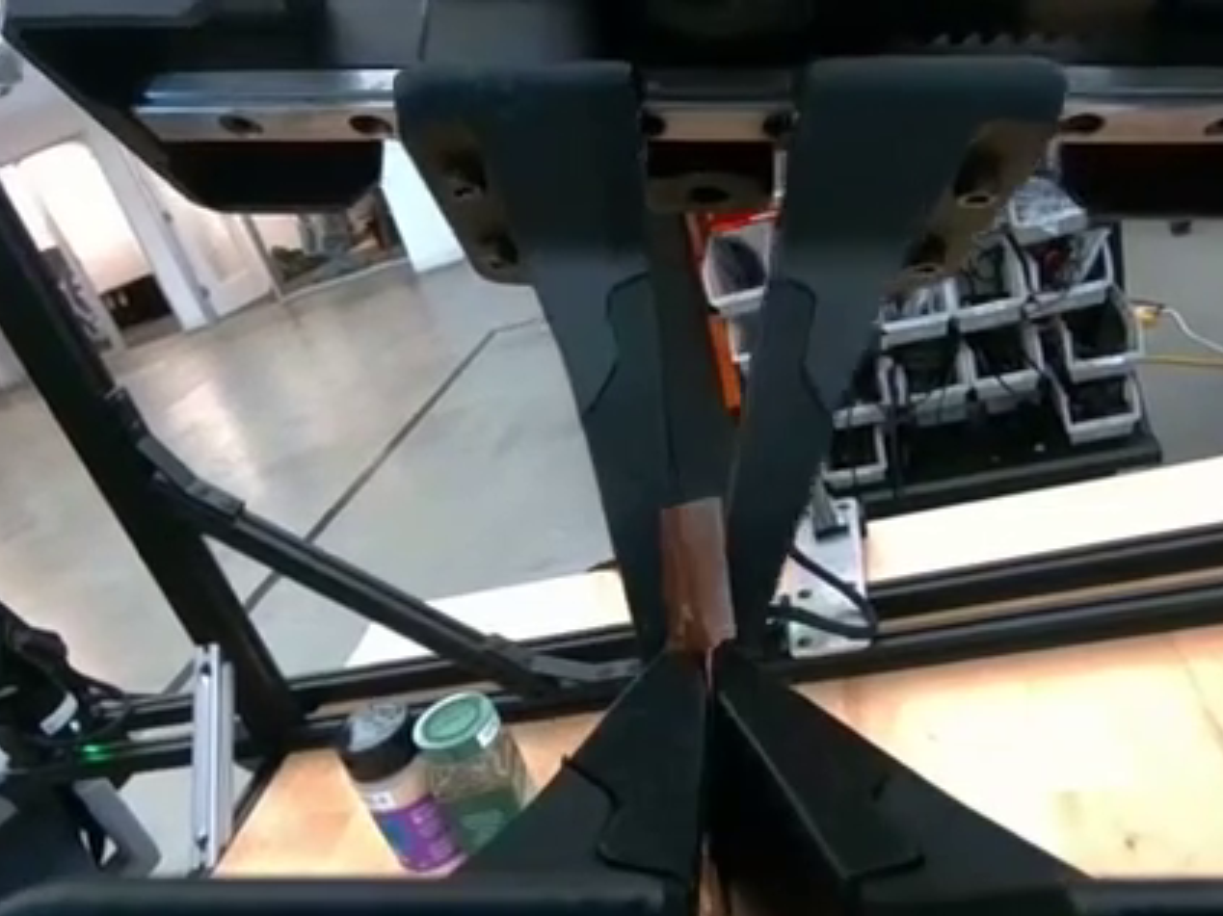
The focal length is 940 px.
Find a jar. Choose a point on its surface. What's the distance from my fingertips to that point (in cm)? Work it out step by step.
Where the fingertips would meet: pixel (696, 685), depth: about 10.9 cm
Jar: pixel (464, 738), depth: about 48.3 cm
Forward = object depth - fingertip depth = 48.3 - 10.9 = 37.4 cm
Right of the fingertips: about -8.4 cm
Down from the fingertips: about 9.1 cm
Distance = sqrt(forward^2 + right^2 + down^2) = sqrt(37.4^2 + (-8.4)^2 + 9.1^2) = 39.4 cm
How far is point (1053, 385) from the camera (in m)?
2.046
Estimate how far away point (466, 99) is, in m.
0.110
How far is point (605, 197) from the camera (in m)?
0.115
